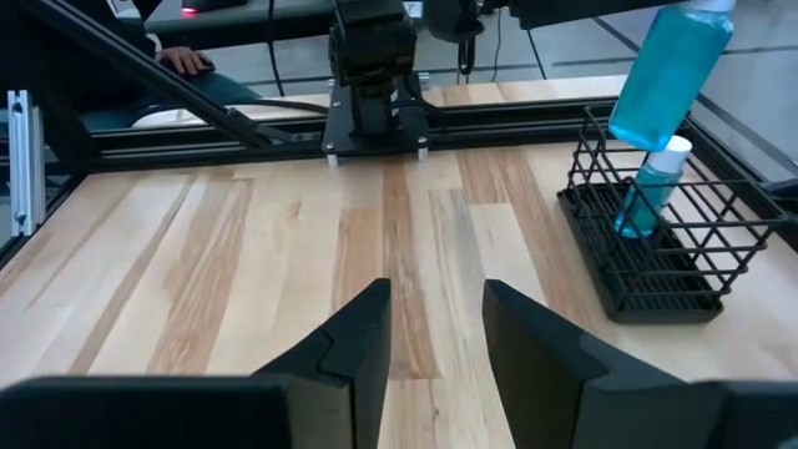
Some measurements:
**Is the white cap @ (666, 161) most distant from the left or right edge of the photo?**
left

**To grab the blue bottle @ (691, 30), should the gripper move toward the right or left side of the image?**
right

